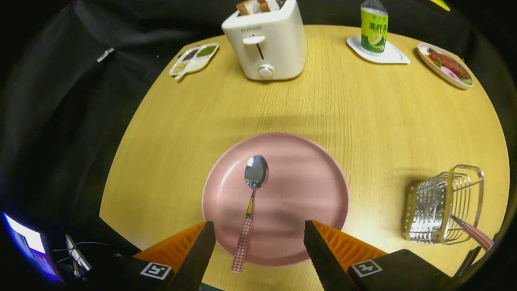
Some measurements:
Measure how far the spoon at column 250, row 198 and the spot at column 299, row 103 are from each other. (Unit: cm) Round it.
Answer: approx 20 cm
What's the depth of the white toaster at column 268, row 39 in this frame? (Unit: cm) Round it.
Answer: 25 cm.
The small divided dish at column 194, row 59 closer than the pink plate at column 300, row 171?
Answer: no
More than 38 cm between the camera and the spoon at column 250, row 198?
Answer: no
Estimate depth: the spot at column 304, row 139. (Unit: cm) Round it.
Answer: Its depth is about 25 cm.
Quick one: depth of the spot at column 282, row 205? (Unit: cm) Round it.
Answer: 23 cm, roughly.
